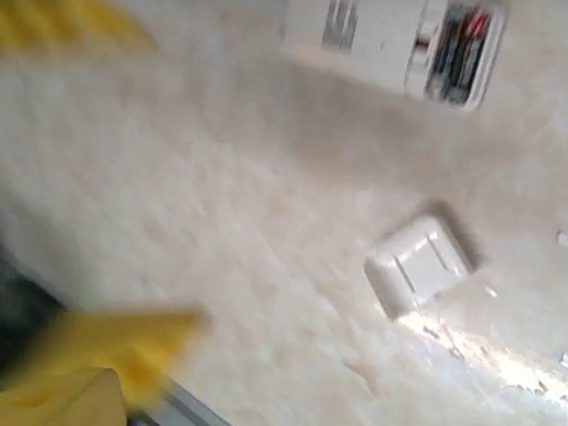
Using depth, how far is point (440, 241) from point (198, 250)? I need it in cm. 18.6
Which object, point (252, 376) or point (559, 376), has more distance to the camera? point (252, 376)
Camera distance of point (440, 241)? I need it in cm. 30.0
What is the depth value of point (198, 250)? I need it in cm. 42.4
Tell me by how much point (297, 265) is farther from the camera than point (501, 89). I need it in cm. 9.3
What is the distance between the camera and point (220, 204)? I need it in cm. 40.7
